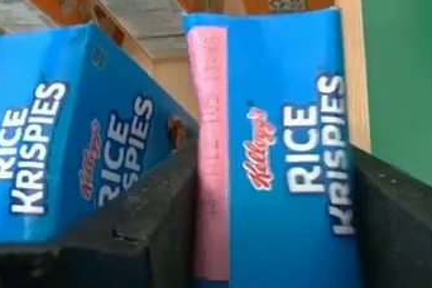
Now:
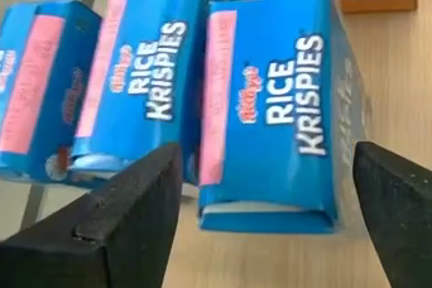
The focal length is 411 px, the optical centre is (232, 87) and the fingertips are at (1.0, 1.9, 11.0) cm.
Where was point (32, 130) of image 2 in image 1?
out of view
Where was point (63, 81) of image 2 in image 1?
out of view
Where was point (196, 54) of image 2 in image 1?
[77, 126]
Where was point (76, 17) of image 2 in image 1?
out of view
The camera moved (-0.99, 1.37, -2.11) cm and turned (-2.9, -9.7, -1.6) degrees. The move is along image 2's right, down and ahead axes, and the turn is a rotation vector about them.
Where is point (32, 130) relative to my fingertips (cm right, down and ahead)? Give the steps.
Match in image 1: out of view, so can't triangulate
Depth by eye ≈ 14.5 cm
Right of the camera = (x - centre x) · depth / focal length = (32 - 232) · 14.5 / 411 = -7.1 cm
Down from the camera = (y - centre y) · depth / focal length = (130 - 87) · 14.5 / 411 = 1.5 cm
Offset = (right, down, depth) - fingertips = (-7.1, 1.5, 14.5) - (1.0, 1.9, 11.0) = (-8.1, -0.4, 3.5) cm
Between the fingers? no
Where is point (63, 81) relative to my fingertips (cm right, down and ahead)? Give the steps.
Match in image 1: out of view, so can't triangulate
Depth by eye ≈ 15.6 cm
Right of the camera = (x - centre x) · depth / focal length = (63 - 232) · 15.6 / 411 = -6.4 cm
Down from the camera = (y - centre y) · depth / focal length = (81 - 87) · 15.6 / 411 = -0.2 cm
Offset = (right, down, depth) - fingertips = (-6.4, -0.2, 15.6) - (1.0, 1.9, 11.0) = (-7.4, -2.1, 4.6) cm
Between the fingers? no
